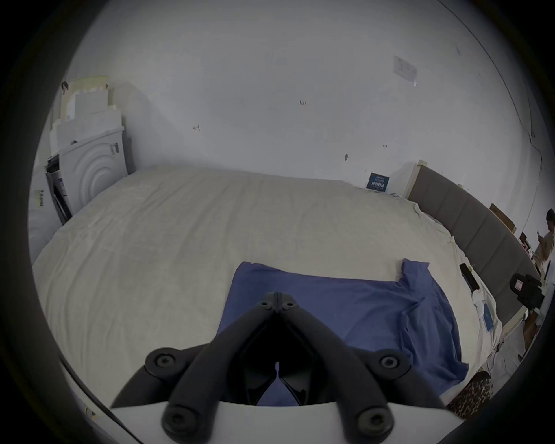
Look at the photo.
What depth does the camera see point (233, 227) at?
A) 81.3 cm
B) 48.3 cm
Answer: B
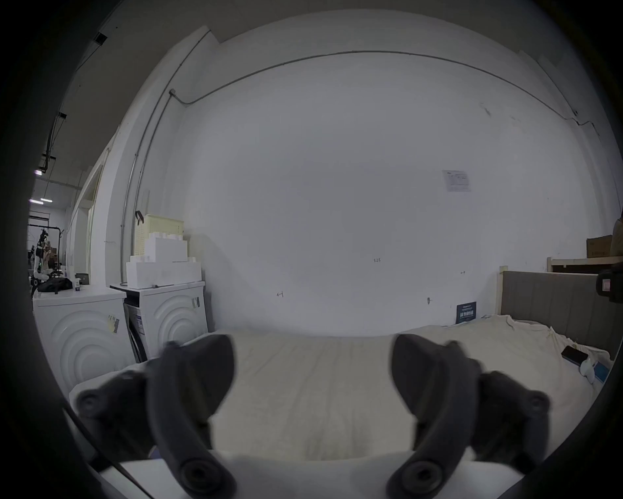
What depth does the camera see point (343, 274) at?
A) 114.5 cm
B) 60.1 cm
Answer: A
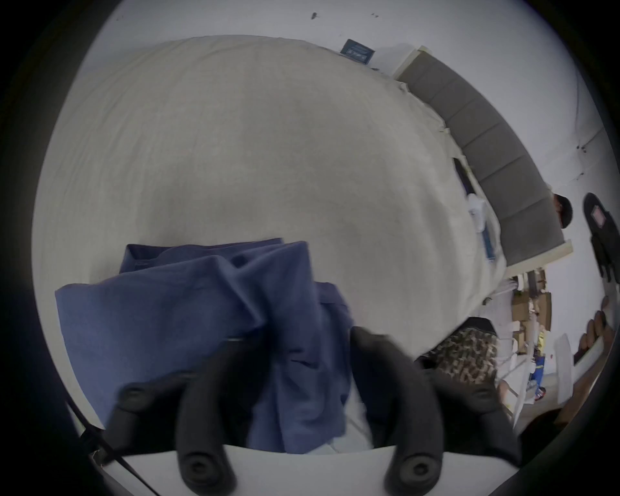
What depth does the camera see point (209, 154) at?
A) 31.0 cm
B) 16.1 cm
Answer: B
